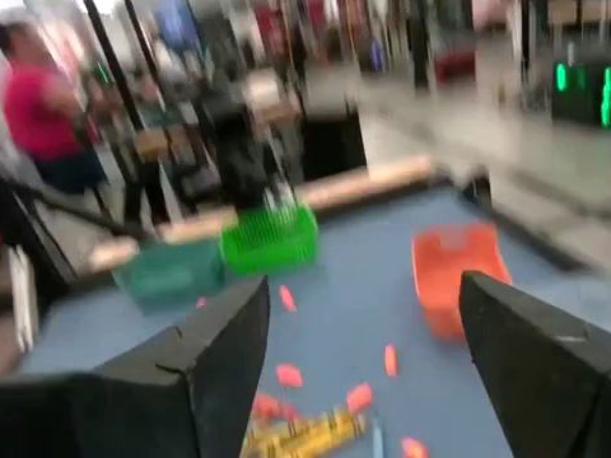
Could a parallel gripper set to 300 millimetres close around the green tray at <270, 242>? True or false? true
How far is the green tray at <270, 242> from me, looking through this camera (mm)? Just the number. 691
